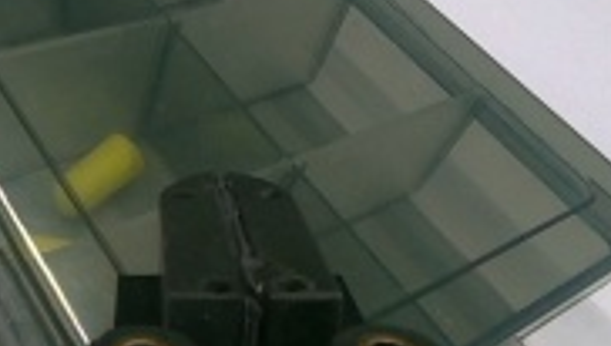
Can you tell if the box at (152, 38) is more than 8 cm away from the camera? yes
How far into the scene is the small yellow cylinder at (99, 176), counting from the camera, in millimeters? 170 mm
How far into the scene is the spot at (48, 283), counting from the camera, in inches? 3.6 in
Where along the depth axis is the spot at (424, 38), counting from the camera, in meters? 0.202 m
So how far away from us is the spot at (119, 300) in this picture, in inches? 3.3 in
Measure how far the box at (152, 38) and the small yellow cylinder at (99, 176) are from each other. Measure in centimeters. 3.5 cm
